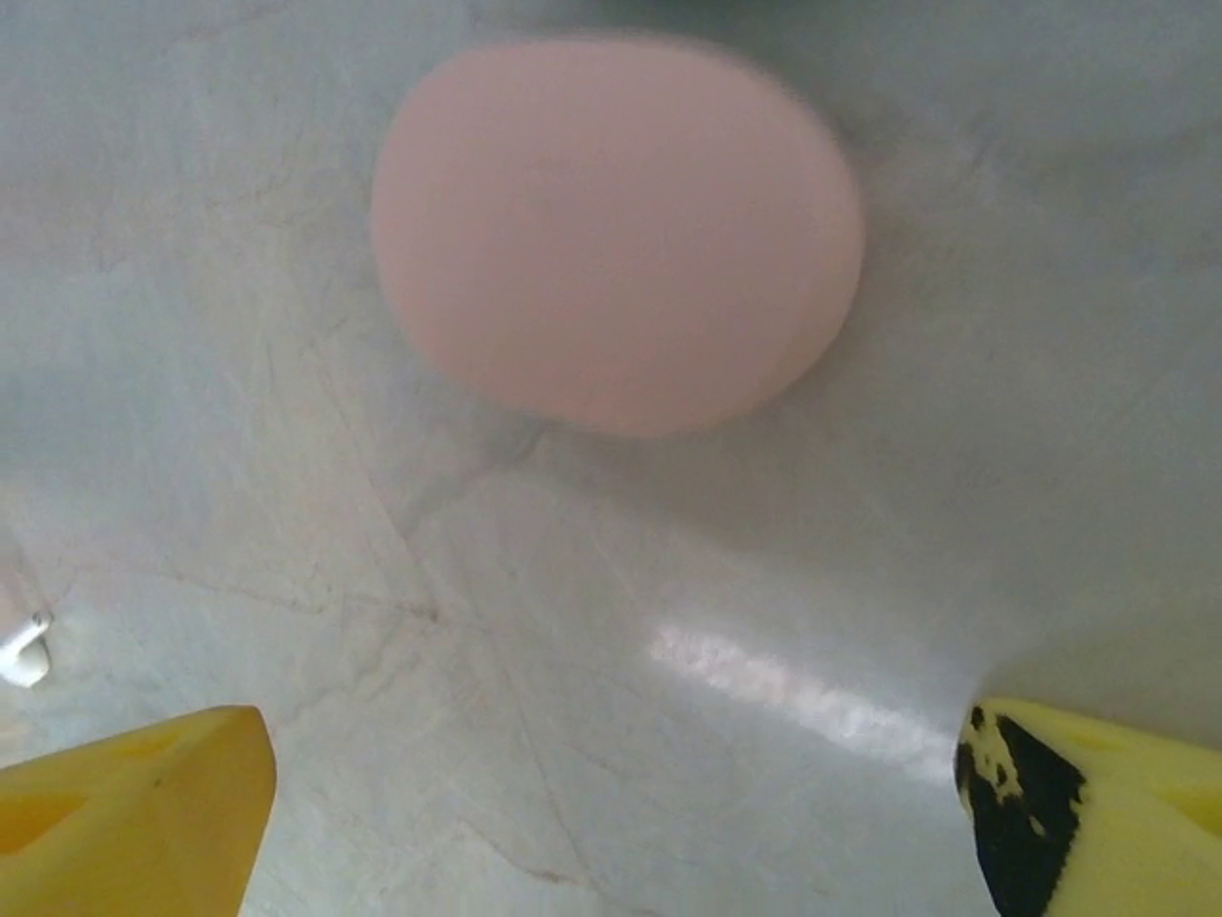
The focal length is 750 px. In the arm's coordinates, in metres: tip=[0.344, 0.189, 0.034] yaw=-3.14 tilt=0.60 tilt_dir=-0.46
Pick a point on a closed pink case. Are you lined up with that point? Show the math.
Closed pink case: pixel (615, 230)
Where the gripper would land if lowered straight down: (696, 666)
Error right in the picture ~ 0.002 m
Error up in the picture ~ 0.060 m
Picture right, in the arm's axes = (cos(yaw), sin(yaw)) = (cos(-3.14), sin(-3.14)) = (-1.000, -0.002)
Picture up, in the arm's axes = (-sin(yaw), cos(yaw)) = (0.002, -1.000)
Move = error right * picture right + error up * picture up = 0.002 * (-1.000, -0.002) + 0.060 * (0.002, -1.000) = (-0.002, -0.060) m
New position = tip + move = (0.344, 0.189) + (-0.002, -0.060) = (0.342, 0.129) m
Distance to move = sqrt((-0.002)**2 + (-0.060)**2) = 0.060 m
Lined up (within 0.02 m)? 0.060 >= 0.02, so no
